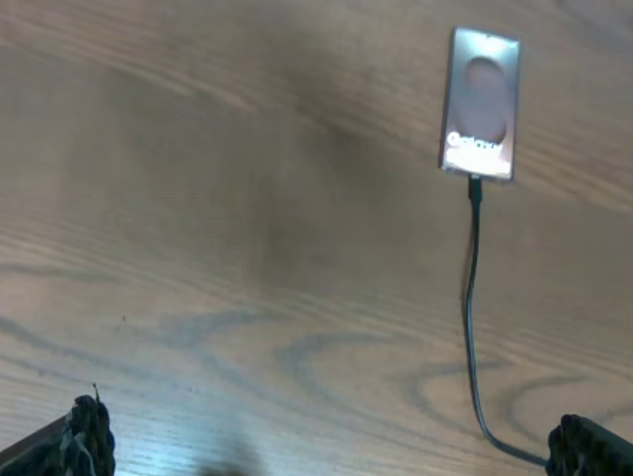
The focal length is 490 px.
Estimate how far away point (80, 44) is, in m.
0.44
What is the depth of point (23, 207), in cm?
40.3
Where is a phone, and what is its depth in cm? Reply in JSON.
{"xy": [477, 141], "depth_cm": 48.9}
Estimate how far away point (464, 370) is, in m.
0.45
